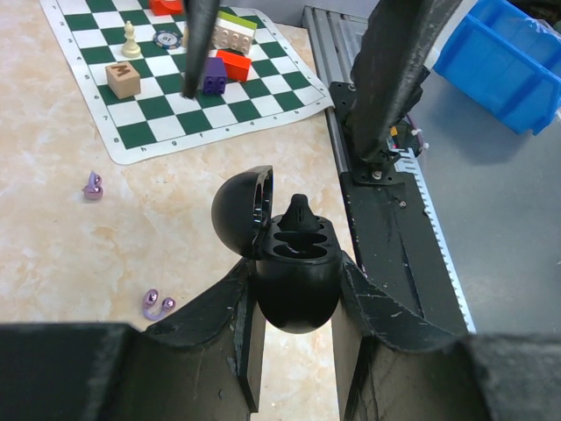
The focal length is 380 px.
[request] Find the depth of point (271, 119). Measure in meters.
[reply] 0.54m
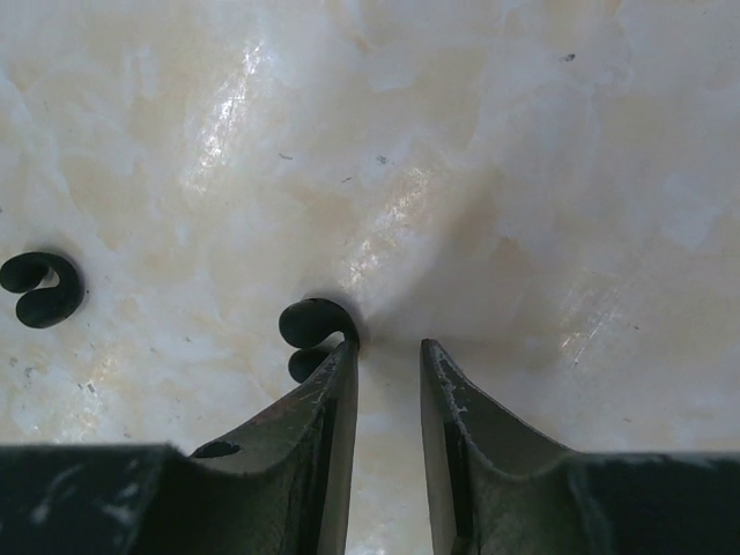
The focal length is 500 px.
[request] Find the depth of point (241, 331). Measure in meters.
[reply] 0.17m
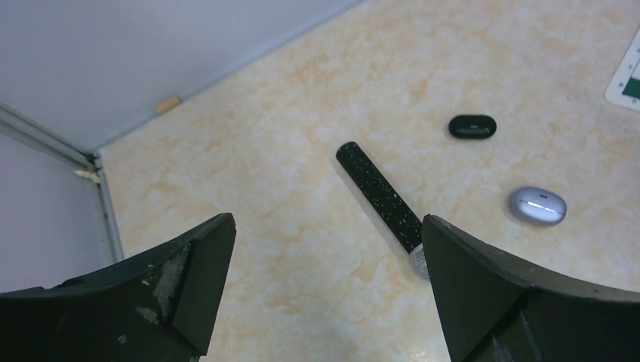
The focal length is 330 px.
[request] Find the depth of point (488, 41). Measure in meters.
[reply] 0.56m
